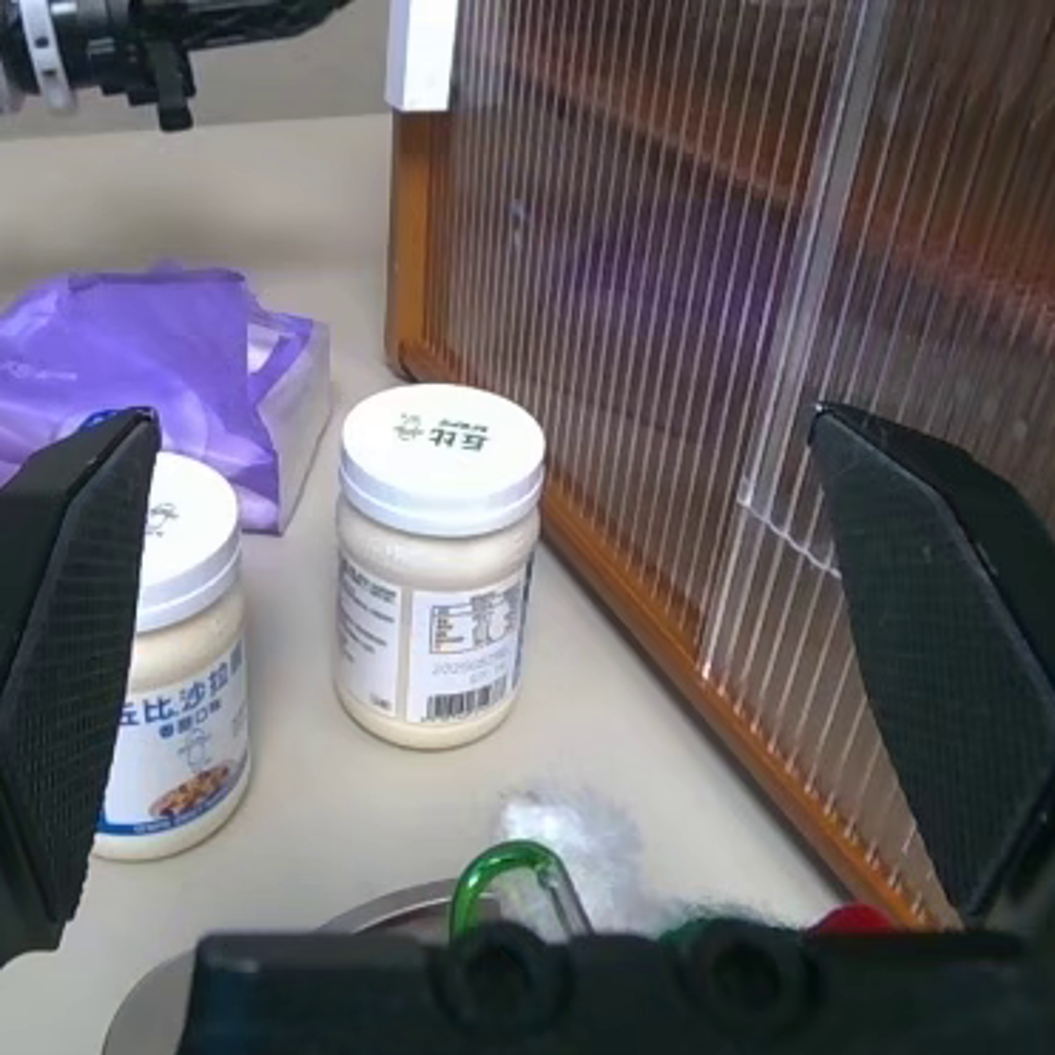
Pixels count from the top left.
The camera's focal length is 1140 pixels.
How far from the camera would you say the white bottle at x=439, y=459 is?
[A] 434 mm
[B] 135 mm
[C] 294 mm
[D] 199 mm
[C]
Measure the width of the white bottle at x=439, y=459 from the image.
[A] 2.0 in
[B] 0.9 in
[A]
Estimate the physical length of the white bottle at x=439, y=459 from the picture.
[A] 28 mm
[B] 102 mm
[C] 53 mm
[B]
